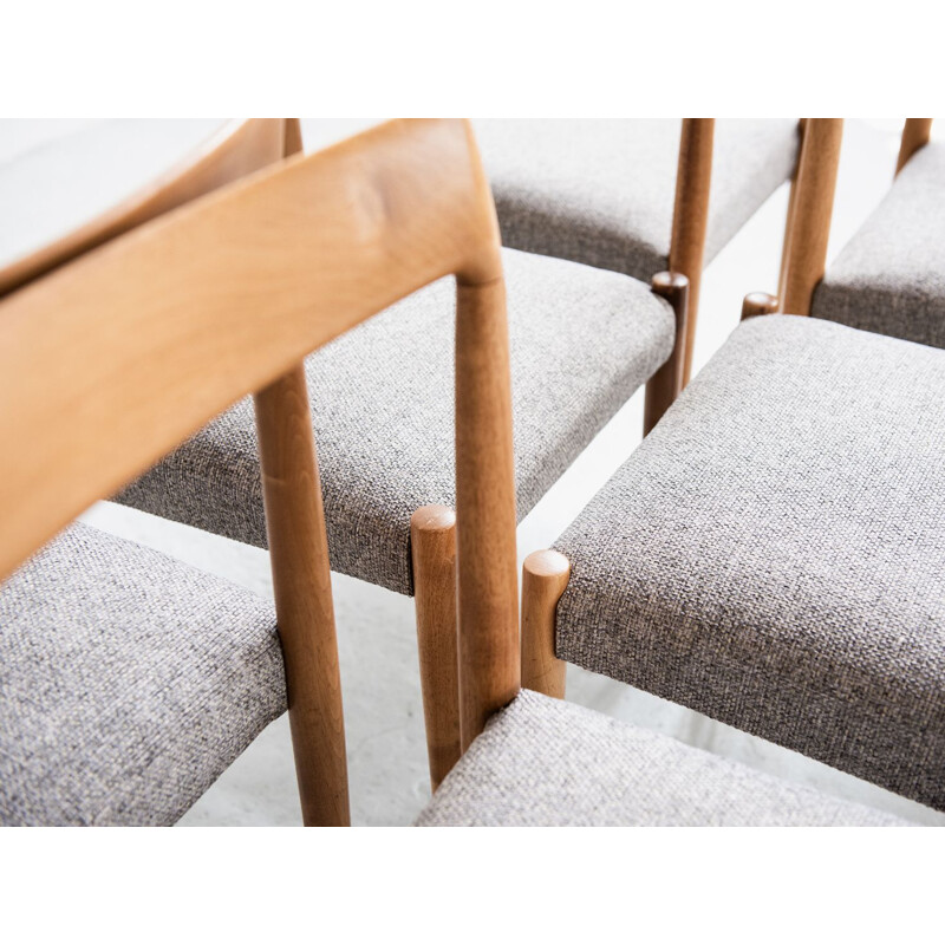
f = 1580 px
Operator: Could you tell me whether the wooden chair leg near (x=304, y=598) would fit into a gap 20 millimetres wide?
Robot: no
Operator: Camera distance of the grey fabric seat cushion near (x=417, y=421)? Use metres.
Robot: 1.230 metres
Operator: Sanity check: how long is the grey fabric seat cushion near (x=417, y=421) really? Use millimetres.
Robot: 446 millimetres
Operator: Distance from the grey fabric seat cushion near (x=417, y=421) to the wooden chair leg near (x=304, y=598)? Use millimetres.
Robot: 228 millimetres
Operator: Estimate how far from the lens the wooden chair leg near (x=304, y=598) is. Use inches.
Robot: 41.4 inches
